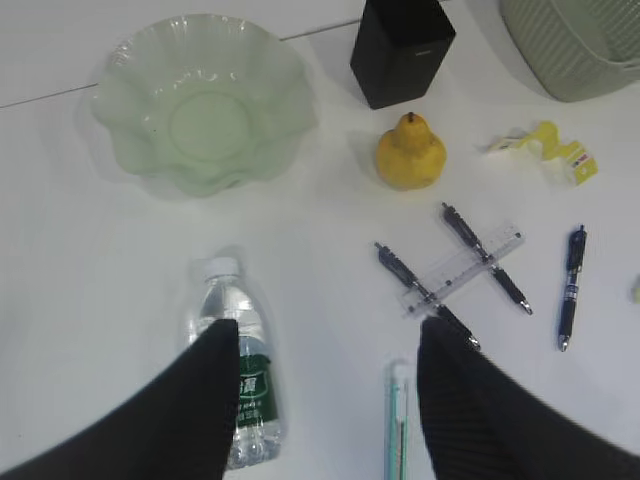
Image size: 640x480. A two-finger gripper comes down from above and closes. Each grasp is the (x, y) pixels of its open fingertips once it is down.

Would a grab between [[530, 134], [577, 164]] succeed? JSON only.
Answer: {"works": false, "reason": "finger_hits_object"}

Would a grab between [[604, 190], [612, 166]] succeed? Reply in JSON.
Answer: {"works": false, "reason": "misses"}

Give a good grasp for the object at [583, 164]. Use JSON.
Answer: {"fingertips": [[541, 165], [561, 134]]}

